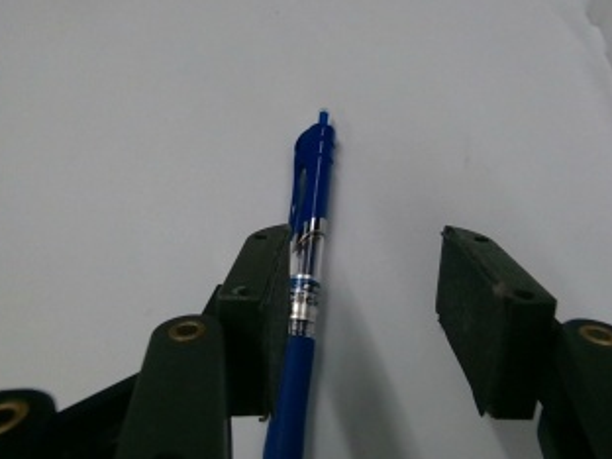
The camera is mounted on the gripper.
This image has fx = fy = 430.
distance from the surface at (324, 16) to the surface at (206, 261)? about 14.1cm
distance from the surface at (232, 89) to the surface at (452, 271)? about 14.7cm
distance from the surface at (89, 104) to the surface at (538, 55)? about 21.2cm
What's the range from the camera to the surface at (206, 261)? about 16.3cm
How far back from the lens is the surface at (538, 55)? about 19.1cm
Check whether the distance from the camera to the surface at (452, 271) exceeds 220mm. no
